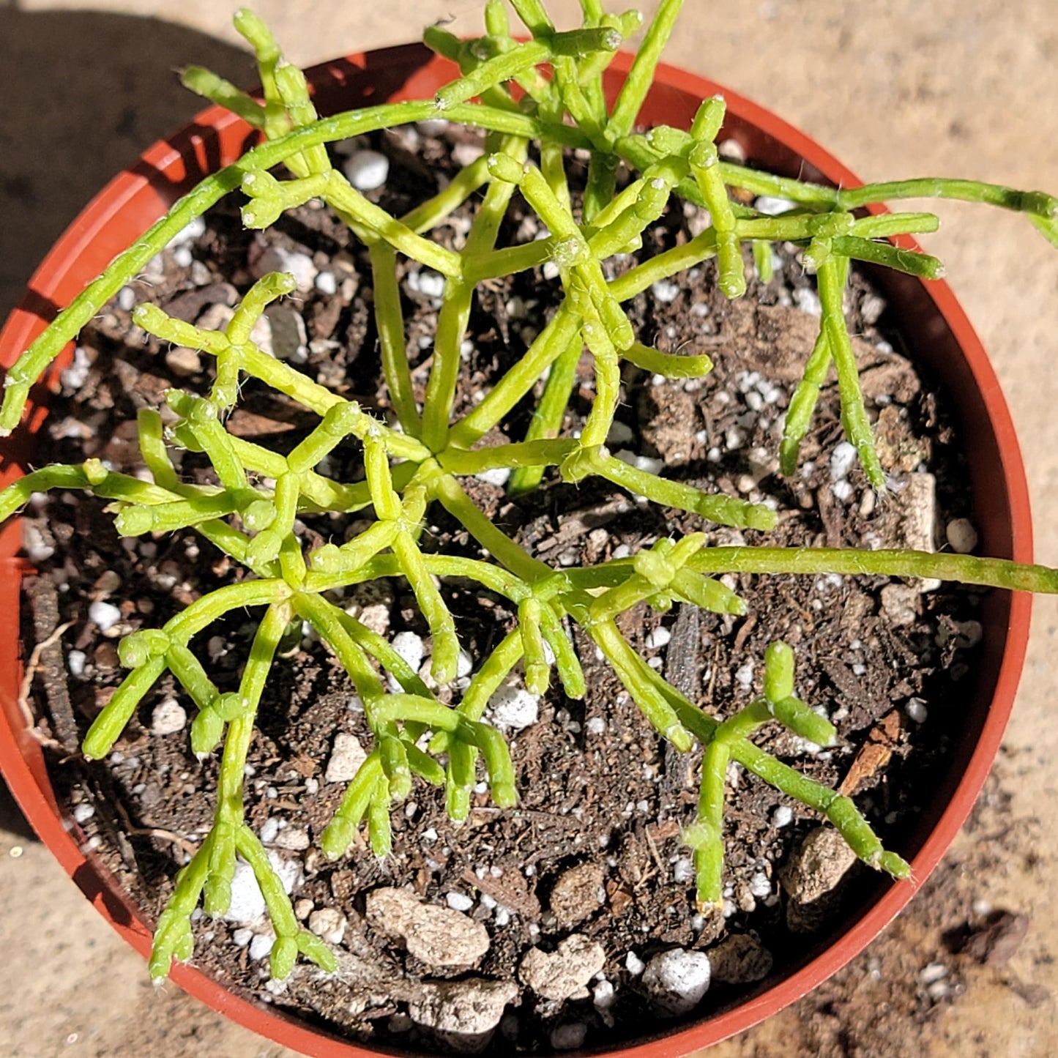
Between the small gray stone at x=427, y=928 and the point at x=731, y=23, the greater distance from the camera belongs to the point at x=731, y=23.
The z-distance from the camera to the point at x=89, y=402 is 17.6 centimeters.
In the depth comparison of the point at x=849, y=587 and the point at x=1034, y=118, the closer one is the point at x=849, y=587.
